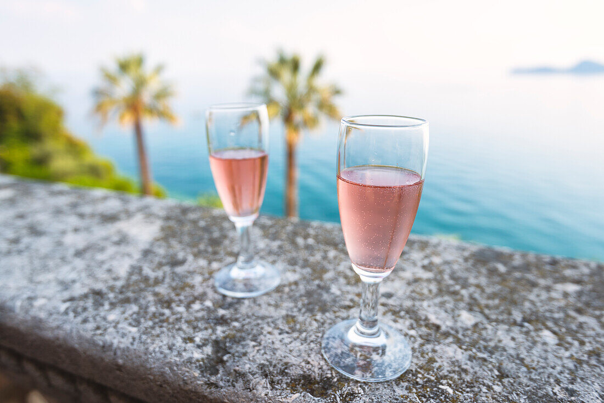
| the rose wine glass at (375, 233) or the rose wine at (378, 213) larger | The rose wine glass |
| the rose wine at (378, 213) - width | 0.047m |
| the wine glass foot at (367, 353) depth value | 0.286m |
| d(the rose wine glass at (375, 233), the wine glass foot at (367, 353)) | 0.080m |
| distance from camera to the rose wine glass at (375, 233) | 0.275m |
